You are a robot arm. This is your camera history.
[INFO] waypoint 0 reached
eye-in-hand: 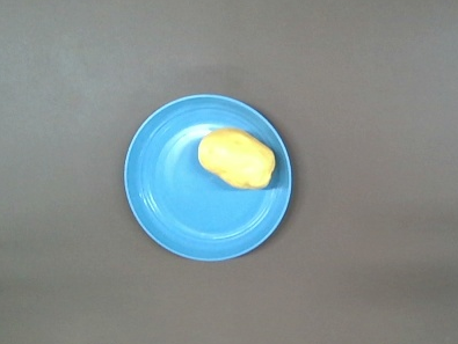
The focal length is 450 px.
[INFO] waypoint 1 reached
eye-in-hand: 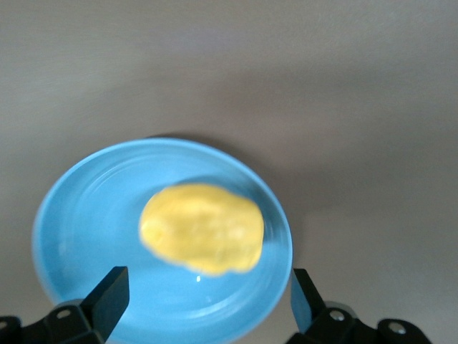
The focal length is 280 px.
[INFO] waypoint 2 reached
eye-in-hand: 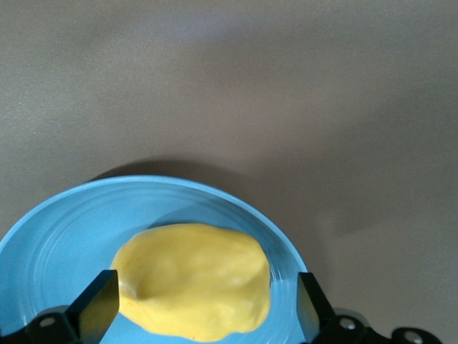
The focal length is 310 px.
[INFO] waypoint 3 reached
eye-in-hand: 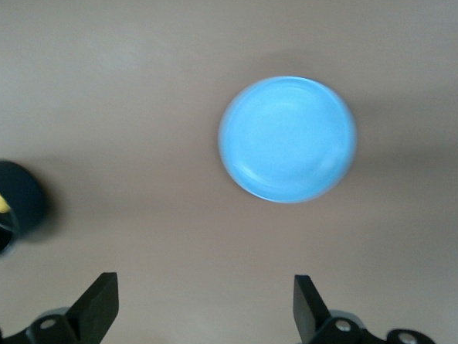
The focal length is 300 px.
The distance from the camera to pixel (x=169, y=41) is 46.3 cm.
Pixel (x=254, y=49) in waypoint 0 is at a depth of 54.7 cm.
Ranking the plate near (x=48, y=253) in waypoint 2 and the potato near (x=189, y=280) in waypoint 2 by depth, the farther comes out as the plate.
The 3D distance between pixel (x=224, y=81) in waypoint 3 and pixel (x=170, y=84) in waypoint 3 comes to 8.9 cm.
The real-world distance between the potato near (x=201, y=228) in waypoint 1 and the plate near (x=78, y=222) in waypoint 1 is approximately 10.9 cm.
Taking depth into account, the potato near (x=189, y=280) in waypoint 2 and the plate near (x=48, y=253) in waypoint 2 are 9.9 cm apart.
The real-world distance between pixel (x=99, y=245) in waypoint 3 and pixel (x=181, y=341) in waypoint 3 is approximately 27.5 cm.
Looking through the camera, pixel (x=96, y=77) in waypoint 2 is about 16.8 cm away.
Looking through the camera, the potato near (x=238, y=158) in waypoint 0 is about 50.6 cm away.
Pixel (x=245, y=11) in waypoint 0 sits 54.5 cm from the camera.
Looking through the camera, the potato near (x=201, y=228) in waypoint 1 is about 18.3 cm away.
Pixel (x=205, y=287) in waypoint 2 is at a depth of 15.1 cm.
